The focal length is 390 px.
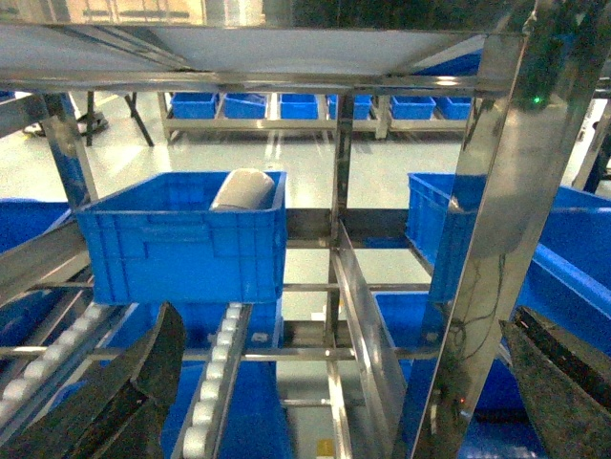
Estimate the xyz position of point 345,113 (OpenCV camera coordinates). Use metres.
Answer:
(0.069, -0.289, 0.902)

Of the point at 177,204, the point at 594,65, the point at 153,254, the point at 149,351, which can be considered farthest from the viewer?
the point at 177,204

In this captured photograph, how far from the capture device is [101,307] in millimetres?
645

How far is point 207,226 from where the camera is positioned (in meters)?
0.594

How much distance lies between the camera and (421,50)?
0.258 m

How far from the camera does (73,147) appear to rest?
909 mm

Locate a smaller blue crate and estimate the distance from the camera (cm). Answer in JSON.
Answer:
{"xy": [181, 239], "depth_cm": 59.9}

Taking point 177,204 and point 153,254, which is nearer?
point 153,254

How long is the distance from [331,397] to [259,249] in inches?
23.60

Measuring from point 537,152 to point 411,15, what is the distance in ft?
0.287

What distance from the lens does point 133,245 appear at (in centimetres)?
60.5

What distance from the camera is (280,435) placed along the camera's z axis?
0.790 m

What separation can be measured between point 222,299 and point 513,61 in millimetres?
569

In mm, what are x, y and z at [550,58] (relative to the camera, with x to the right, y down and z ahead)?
(100, -76, 163)

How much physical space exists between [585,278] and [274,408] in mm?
694

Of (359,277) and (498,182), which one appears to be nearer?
(498,182)

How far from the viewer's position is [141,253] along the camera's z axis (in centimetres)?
61.2

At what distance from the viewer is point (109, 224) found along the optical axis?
1.934 feet
